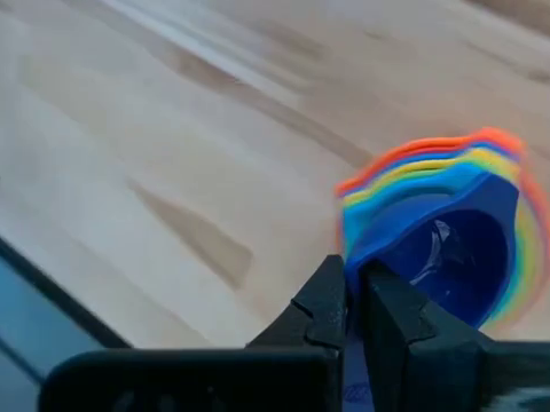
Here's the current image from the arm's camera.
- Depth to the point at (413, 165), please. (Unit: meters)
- 0.137 meters
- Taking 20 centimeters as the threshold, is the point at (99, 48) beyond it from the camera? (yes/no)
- yes
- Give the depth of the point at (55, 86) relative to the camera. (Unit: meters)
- 0.303 meters
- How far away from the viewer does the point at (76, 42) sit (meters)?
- 0.287 meters
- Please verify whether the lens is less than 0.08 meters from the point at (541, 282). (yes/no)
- no
